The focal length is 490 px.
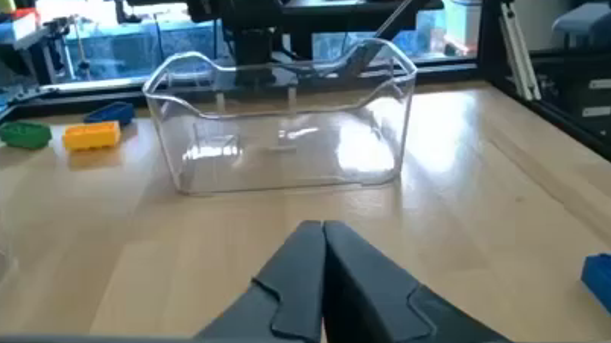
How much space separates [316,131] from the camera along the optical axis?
474 millimetres

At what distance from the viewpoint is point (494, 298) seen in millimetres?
339

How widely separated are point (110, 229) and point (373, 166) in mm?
259

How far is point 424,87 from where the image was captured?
0.77m

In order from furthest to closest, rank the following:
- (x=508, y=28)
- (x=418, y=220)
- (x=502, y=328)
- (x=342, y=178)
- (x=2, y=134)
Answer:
(x=508, y=28), (x=2, y=134), (x=342, y=178), (x=418, y=220), (x=502, y=328)

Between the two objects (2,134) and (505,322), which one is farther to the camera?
(2,134)

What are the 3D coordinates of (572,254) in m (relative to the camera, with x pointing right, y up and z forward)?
(0.199, -0.062, 0.380)

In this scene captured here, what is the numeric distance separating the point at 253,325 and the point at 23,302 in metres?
0.36

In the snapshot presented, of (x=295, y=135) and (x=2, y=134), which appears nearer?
(x=295, y=135)

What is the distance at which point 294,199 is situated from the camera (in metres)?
0.47

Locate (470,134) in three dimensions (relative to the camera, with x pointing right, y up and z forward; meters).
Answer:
(0.196, 0.045, 0.597)

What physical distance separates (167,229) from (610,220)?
0.37 m

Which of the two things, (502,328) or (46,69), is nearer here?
(502,328)

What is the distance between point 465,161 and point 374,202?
0.13 meters

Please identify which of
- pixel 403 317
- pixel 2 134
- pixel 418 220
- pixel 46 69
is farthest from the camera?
pixel 46 69

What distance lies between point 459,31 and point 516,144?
0.33 meters

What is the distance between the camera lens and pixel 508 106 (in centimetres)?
68.0

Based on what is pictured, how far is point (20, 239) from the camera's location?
1.400 feet

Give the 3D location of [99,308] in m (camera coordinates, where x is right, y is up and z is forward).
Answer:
(-0.146, -0.097, 0.342)

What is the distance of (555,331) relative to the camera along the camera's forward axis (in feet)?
1.01

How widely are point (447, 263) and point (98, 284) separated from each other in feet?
0.87

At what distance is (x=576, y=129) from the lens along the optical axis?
0.59 meters

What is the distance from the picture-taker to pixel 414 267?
371 mm
